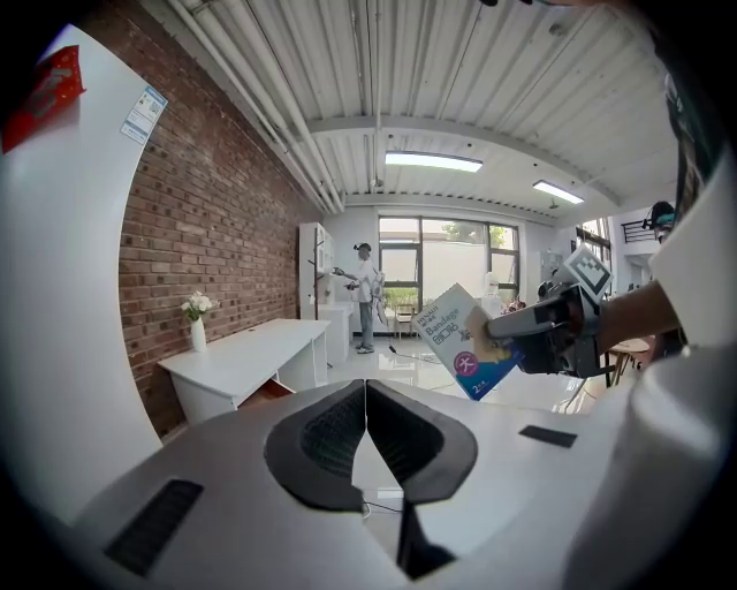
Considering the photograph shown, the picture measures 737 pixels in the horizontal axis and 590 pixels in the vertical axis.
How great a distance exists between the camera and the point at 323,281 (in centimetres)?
271.4

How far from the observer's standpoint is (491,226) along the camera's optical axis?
3.472m

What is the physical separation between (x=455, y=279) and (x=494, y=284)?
0.844 m

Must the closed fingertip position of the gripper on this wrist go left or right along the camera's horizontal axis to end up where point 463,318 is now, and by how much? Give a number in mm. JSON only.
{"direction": "right", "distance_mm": 120}

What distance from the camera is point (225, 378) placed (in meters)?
0.539

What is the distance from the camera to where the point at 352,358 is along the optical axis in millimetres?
2459

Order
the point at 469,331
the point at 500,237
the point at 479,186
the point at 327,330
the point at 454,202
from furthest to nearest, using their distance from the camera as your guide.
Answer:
the point at 500,237
the point at 454,202
the point at 479,186
the point at 327,330
the point at 469,331

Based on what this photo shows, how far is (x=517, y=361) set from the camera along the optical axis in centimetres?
16.8

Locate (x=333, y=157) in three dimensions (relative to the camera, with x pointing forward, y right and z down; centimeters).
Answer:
(205.7, -43.9, -201.5)

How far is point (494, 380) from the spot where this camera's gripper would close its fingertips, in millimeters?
168

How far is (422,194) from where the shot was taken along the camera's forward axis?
3144 mm

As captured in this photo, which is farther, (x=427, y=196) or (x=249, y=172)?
(x=427, y=196)

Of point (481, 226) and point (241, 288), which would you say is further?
point (481, 226)

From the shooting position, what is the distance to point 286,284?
198.5 centimetres

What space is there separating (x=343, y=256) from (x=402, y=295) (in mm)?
1483

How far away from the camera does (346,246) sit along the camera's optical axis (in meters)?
3.332

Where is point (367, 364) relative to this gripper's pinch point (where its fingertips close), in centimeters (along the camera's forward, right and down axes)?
(217.4, 4.0, 84.1)

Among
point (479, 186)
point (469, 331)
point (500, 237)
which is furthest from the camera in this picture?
point (500, 237)

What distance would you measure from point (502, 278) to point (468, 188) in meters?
2.296

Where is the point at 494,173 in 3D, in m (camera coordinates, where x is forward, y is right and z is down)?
(2.081, 2.121, -2.050)

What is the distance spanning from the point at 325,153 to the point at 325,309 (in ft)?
7.071

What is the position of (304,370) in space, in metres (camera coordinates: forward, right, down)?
(1.343, -0.493, 0.592)

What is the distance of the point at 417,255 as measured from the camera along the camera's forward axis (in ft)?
11.862

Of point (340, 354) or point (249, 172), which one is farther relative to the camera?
point (340, 354)

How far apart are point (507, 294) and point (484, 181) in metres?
2.726

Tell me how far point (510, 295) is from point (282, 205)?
198.92 inches

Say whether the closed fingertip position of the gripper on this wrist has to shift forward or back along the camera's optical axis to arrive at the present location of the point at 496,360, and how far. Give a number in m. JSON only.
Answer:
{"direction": "forward", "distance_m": 0.068}
